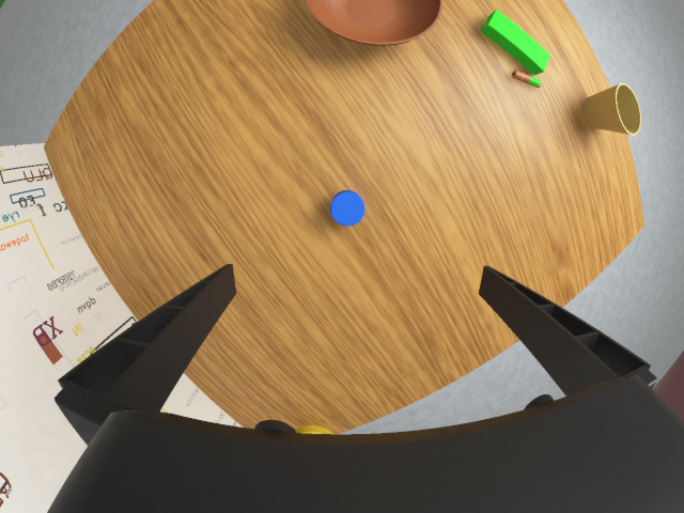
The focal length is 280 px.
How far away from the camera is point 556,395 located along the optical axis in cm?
155.4

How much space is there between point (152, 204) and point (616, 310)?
2594 millimetres

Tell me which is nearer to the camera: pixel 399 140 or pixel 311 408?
pixel 399 140

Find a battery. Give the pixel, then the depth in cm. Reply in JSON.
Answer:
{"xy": [526, 78], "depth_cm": 29.0}

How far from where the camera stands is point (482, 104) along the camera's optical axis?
0.320m

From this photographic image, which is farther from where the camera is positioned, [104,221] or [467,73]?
[104,221]

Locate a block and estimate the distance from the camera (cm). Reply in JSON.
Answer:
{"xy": [515, 42], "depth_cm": 26.0}

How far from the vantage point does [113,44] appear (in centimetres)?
26.9

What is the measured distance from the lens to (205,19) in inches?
10.84

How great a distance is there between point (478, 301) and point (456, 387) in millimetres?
1347

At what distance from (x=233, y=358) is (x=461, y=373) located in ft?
1.380

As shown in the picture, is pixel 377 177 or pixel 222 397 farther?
pixel 222 397

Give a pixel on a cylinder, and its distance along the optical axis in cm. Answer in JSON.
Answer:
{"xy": [347, 207], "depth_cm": 33.5}

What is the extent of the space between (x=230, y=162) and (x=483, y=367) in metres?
1.651

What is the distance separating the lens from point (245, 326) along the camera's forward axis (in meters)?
0.426

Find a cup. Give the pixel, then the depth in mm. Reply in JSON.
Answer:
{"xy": [607, 111], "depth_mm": 250}

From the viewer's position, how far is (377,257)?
1.278 ft

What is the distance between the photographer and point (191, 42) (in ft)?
0.940

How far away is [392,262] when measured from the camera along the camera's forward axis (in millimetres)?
392

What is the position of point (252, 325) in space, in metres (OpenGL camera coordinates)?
(-0.145, -0.112, -0.425)

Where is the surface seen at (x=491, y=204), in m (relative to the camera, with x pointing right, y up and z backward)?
(0.220, 0.077, -0.365)
